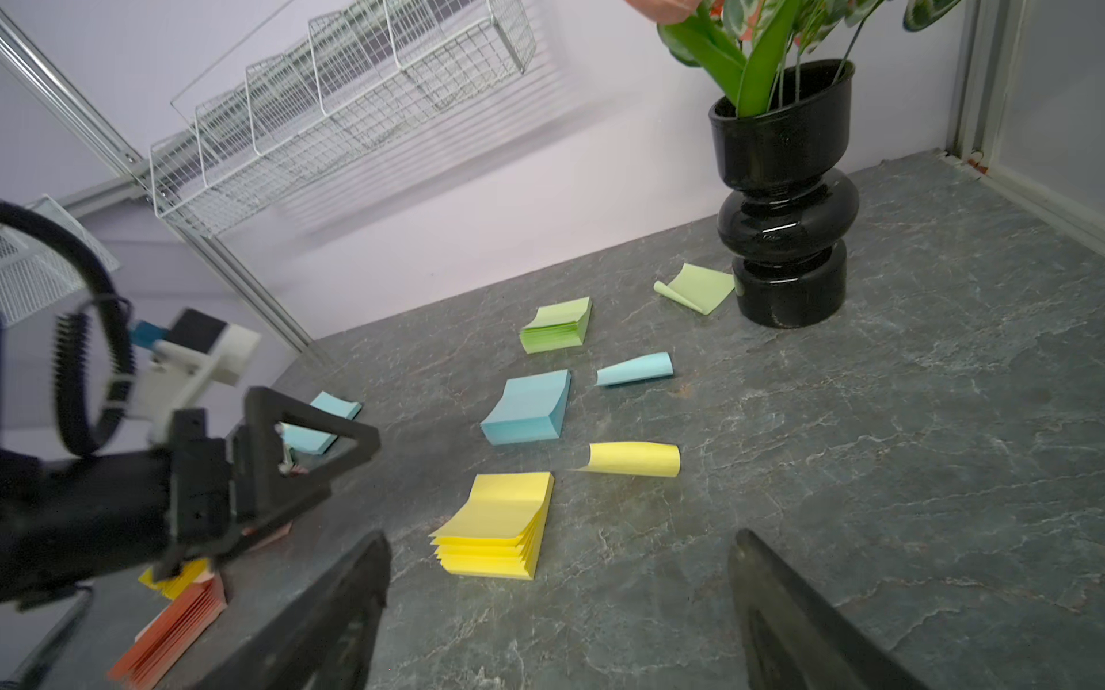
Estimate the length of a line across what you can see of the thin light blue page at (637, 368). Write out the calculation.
Actual span ≈ 7.4 cm
Endpoints: (597, 375), (671, 363)
Span in the image = √((671 − 597)² + (375 − 363)²) = 75 px
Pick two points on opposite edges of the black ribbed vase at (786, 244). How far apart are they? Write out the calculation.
Actual span ≈ 17.4 cm
Endpoints: (782, 107), (790, 328)
Span in the image = √((790 − 782)² + (328 − 107)²) = 221 px
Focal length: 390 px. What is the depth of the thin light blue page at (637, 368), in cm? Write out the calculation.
Depth = focal length × actual span / span in the image = 390 × 7.4 / 75 = 38.5 cm
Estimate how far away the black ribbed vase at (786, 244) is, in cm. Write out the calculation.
Depth = focal length × actual span / span in the image = 390 × 17.4 / 221 = 30.7 cm
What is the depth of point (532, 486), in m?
0.327
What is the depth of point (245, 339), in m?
0.239
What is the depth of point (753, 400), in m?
0.313
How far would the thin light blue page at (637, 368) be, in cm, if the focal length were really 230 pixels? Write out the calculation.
Depth = focal length × actual span / span in the image = 230 × 7.4 / 75 = 22.7 cm
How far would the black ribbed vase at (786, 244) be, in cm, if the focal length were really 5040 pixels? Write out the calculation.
Depth = focal length × actual span / span in the image = 5040 × 17.4 / 221 = 396.8 cm
